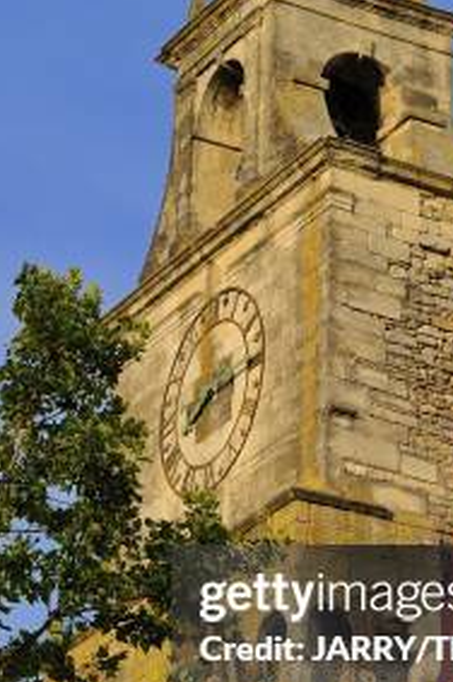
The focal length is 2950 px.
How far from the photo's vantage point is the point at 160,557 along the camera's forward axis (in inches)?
766

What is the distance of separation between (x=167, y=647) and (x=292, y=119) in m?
5.99

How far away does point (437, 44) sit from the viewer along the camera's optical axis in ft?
105

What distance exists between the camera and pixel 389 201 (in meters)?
28.7

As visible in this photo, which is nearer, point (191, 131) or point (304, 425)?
point (304, 425)

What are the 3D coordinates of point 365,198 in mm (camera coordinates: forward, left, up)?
(28541, -1343, 1378)

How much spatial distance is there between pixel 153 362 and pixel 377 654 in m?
5.89

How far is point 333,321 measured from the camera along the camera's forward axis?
27.7 meters

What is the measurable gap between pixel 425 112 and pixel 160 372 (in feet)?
12.9

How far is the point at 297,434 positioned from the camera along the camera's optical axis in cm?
2738

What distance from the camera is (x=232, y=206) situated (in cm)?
3002

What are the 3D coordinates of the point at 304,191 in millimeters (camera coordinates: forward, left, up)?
(28679, -762, 1454)

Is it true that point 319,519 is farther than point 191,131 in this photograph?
No

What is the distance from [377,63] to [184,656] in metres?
9.43

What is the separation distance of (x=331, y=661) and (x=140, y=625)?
22.0 ft

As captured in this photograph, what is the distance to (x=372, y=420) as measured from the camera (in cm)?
2739

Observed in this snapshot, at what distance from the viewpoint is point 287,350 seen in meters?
28.1

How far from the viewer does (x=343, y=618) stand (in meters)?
26.1

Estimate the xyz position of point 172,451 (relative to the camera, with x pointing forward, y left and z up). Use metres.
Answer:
(29.93, 0.55, -1.13)

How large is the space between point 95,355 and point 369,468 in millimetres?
7868
